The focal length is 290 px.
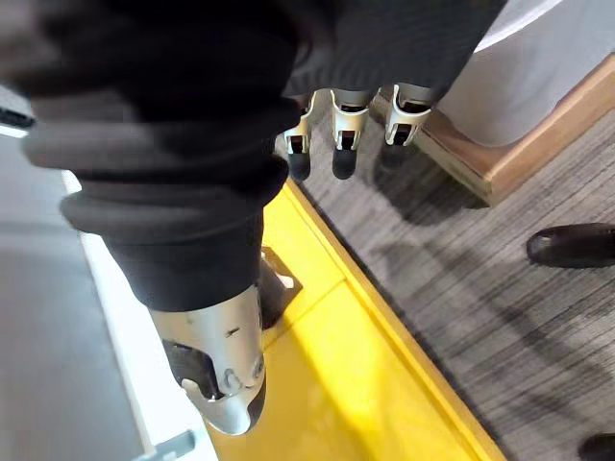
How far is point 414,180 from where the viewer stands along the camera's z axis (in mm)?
627

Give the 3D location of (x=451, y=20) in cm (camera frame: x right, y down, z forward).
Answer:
(3.1, -4.5, 5.9)

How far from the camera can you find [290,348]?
1.635 feet

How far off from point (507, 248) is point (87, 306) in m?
1.103

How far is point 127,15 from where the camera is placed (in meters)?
0.037

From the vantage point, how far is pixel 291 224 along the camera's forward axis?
1.744 ft

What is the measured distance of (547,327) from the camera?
0.491 metres

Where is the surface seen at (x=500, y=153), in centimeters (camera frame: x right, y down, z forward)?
(25.6, -11.1, 37.4)

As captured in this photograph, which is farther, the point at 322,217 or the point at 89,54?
the point at 322,217

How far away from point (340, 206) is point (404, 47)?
660 millimetres

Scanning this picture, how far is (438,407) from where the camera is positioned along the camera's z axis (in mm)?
391

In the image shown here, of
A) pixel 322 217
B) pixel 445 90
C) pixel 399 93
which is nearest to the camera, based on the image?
pixel 445 90

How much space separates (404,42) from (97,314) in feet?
3.585

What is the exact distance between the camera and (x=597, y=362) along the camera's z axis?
1.486ft

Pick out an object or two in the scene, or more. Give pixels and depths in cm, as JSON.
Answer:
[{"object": "grey floor", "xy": [500, 289], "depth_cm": 53.1}]

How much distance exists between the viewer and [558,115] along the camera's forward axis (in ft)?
1.172

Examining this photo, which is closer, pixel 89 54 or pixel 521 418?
pixel 89 54

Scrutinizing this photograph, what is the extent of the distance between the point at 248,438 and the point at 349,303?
32.2 cm
